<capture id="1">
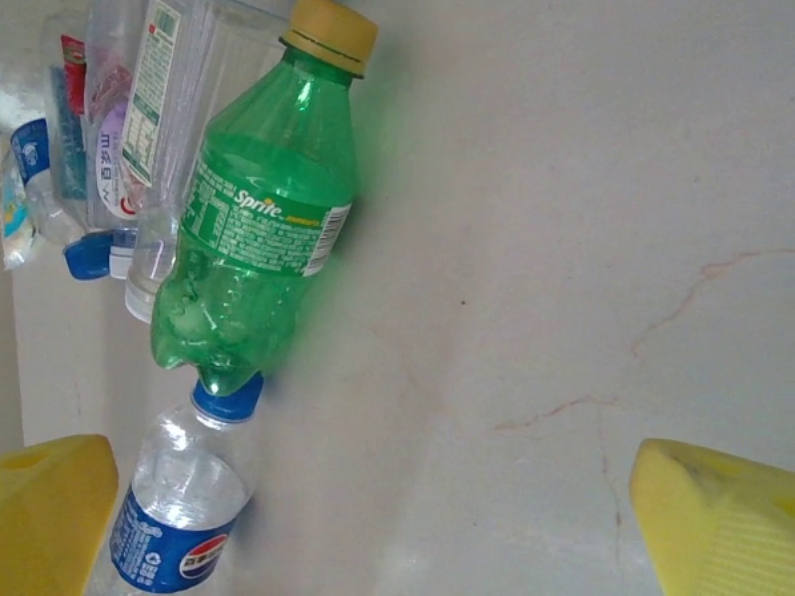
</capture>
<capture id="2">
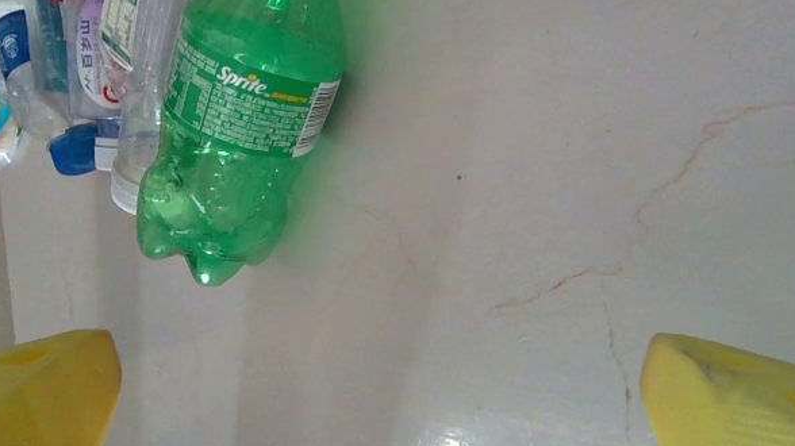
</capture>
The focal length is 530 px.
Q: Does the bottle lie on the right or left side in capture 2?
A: left
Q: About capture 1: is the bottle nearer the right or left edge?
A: left
